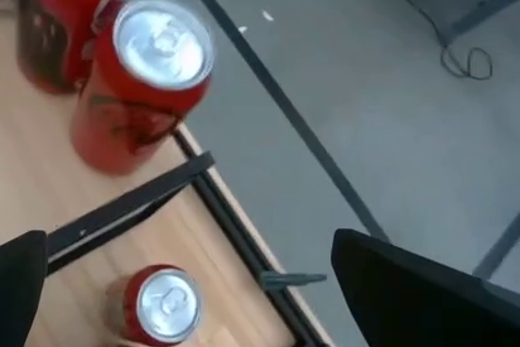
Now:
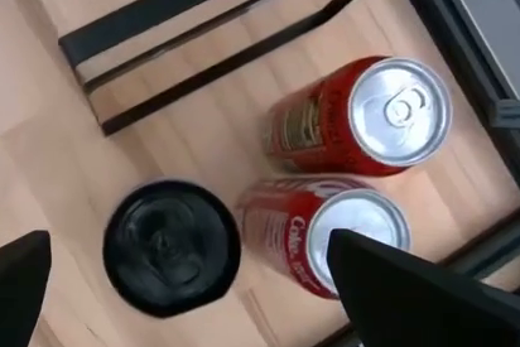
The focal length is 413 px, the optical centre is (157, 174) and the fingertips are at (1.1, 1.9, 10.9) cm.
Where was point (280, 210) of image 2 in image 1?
out of view
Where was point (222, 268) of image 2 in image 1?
out of view
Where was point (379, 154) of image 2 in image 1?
[159, 334]
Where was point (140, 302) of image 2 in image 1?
out of view
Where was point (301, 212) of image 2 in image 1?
out of view
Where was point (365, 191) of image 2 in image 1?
out of view
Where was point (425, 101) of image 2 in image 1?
[187, 296]
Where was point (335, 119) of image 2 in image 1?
[130, 310]
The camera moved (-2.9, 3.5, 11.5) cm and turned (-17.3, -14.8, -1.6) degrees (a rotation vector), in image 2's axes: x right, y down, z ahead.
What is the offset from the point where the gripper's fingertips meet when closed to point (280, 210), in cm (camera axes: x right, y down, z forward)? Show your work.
Match in image 1: out of view, so can't triangulate
Depth ≈ 22.9 cm
Right of the camera = (x - centre x) × depth / focal length = (280 - 157) × 22.9 / 413 = 6.8 cm
Down from the camera = (y - centre y) × depth / focal length = (210 - 174) × 22.9 / 413 = 2.0 cm
From the fingertips = (right, down, depth) - fingertips = (6.8, 2.0, 22.9) - (1.1, 1.9, 10.9) = (5.7, 0.1, 12.0) cm
Between the fingers? no
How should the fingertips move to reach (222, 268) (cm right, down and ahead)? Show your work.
Match in image 1: out of view, so can't triangulate
Depth ≈ 16.4 cm
Right of the camera = (x - centre x) × depth / focal length = (222 - 157) × 16.4 / 413 = 2.6 cm
Down from the camera = (y - centre y) × depth / focal length = (268 - 174) × 16.4 / 413 = 3.7 cm
From the fingertips = (right, down, depth) - fingertips = (2.6, 3.7, 16.4) - (1.1, 1.9, 10.9) = (1.5, 1.8, 5.5) cm
Between the fingers? no
